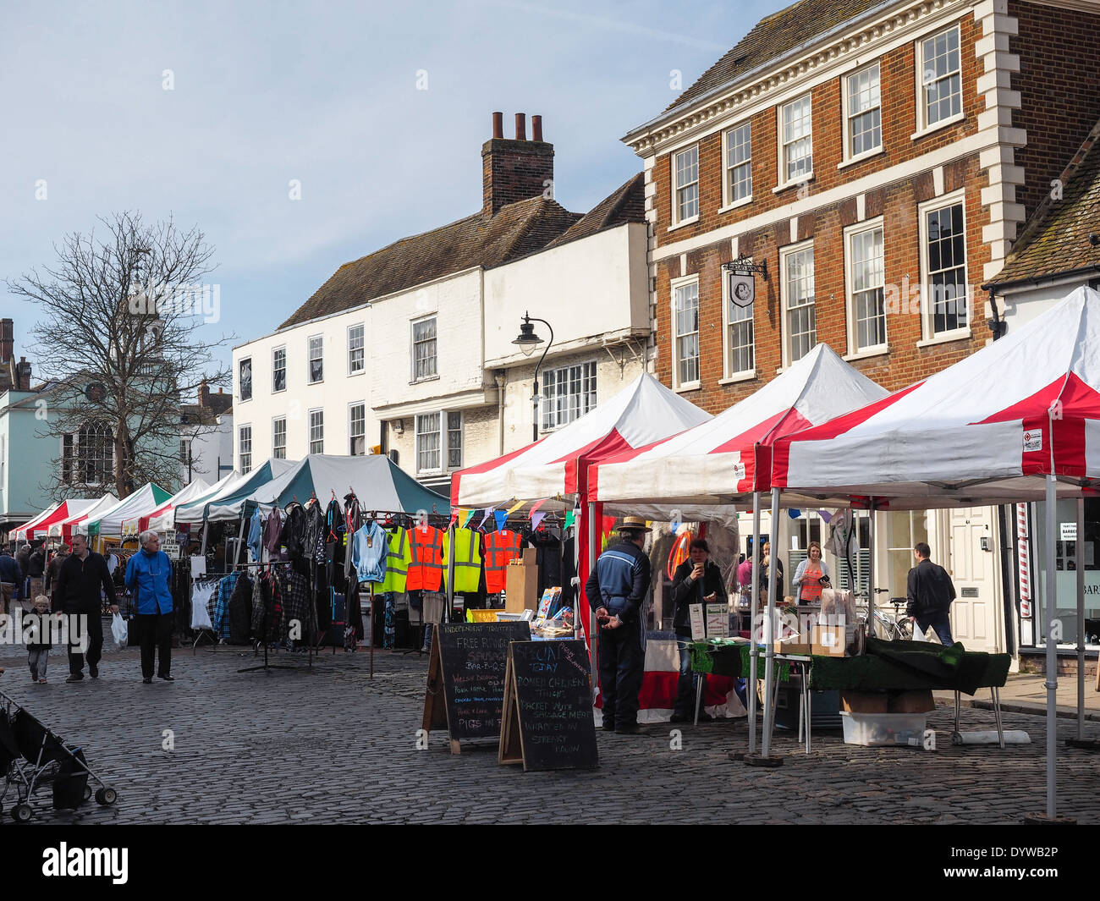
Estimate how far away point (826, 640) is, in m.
11.297
